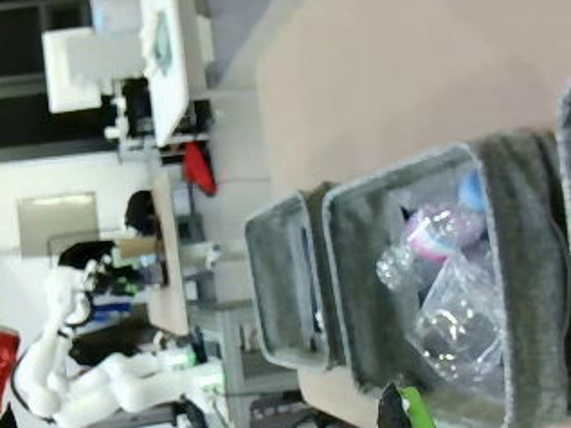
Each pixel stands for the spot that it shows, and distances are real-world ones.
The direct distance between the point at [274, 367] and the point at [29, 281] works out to 3.79 metres.
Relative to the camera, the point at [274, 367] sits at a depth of 2.39 metres.
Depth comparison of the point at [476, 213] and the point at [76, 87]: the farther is the point at [76, 87].
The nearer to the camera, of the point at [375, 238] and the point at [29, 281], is the point at [375, 238].
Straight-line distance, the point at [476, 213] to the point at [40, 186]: 5.54 metres.
